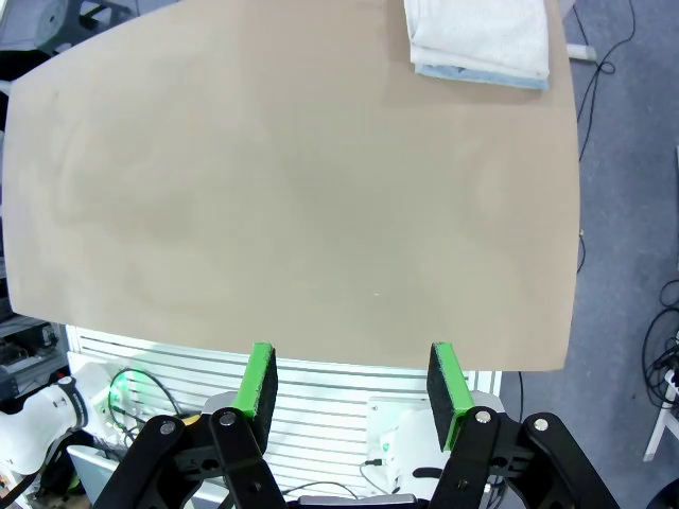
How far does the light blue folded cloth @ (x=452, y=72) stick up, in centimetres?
It's 2.1 cm tall.
